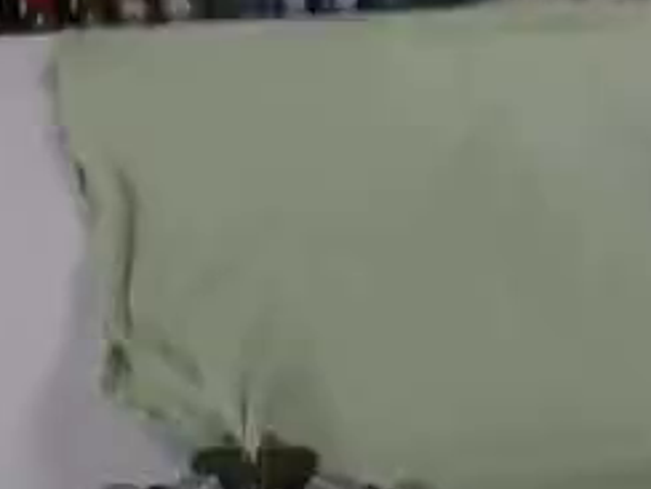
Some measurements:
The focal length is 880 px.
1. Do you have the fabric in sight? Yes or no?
Yes
